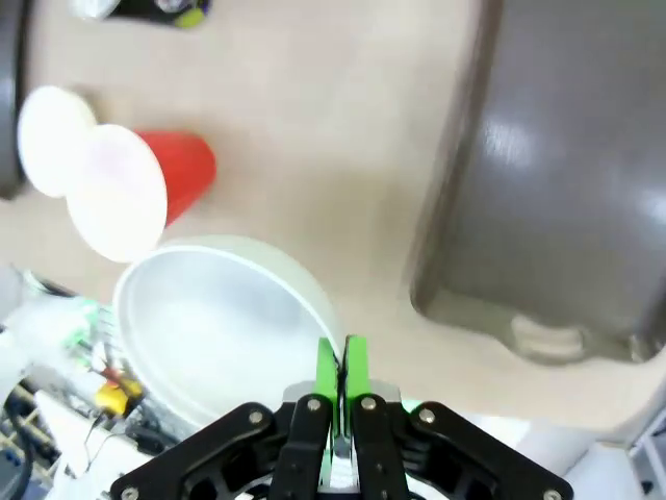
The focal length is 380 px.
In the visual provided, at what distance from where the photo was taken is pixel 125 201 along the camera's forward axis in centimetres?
23.3

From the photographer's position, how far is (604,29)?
203 millimetres

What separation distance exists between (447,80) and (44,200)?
486mm

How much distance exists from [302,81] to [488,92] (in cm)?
14.4

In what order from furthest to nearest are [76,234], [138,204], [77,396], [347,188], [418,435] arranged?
1. [77,396]
2. [76,234]
3. [347,188]
4. [138,204]
5. [418,435]

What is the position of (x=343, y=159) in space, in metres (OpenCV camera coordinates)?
(0.005, -0.079, 0.298)

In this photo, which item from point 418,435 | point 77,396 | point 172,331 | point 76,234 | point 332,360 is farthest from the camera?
point 77,396

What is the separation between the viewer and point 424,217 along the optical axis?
305mm

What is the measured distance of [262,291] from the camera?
0.16 metres

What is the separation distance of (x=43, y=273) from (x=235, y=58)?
43.4cm

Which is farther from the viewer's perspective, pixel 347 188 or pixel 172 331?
pixel 347 188

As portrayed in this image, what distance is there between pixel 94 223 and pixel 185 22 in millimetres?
174

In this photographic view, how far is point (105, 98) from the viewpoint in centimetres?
31.0

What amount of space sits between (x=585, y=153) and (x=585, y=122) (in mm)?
26

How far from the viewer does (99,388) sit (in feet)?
2.21

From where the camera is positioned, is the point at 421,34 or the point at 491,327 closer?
the point at 421,34

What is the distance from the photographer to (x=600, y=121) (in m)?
0.24

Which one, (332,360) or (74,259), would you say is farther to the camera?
(74,259)

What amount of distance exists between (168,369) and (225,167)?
201mm

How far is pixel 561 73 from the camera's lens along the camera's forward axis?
0.23 meters

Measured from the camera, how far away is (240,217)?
0.34 m

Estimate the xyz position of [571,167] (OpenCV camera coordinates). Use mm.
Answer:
(188, -73, 258)

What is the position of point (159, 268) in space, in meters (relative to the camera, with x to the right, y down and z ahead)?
(-0.078, 0.004, 0.154)
